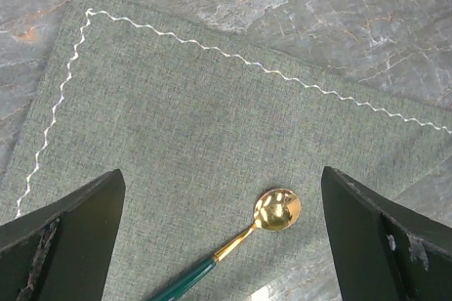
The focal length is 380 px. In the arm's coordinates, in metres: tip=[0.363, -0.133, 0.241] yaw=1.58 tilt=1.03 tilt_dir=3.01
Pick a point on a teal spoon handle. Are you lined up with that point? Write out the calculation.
Teal spoon handle: at (172, 293)
Spot straight below the gripper: (170, 182)
Error right in the picture ≈ 0.003 m
Error up in the picture ≈ -0.102 m
Picture right, in the arm's axes = (cos(yaw), sin(yaw)) = (cos(1.58), sin(1.58)) = (-0.009, 1.000)
Picture up, in the arm's axes = (-sin(yaw), cos(yaw)) = (-1.000, -0.009)
Move = error right × picture right + error up × picture up = 0.003 × (-0.009, 1.000) + (-0.102) × (-1.000, -0.009) = (0.102, 0.004) m
New position = tip + move = (0.363, -0.133) + (0.102, 0.004) = (0.465, -0.129) m
Length of the move = √(0.102² + 0.004²) = 0.102 m
Lined up (within 0.02 m)? 0.102 ≥ 0.02, so no
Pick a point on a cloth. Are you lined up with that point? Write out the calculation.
Cloth: at (208, 119)
Spot straight below the gripper: (170, 182)
Error right in the picture ≈ 0.038 m
Error up in the picture ≈ 0.062 m
Picture right, in the arm's axes = (cos(yaw), sin(yaw)) = (cos(1.58), sin(1.58)) = (-0.009, 1.000)
Picture up, in the arm's axes = (-sin(yaw), cos(yaw)) = (-1.000, -0.009)
Move = error right × picture right + error up × picture up = 0.038 × (-0.009, 1.000) + 0.062 × (-1.000, -0.009) = (-0.062, 0.037) m
New position = tip + move = (0.363, -0.133) + (-0.062, 0.037) = (0.301, -0.096) m
Length of the move = √((-0.062)² + 0.037²) = 0.072 m
Lined up (within 0.02 m)? 0.072 ≥ 0.02, so no
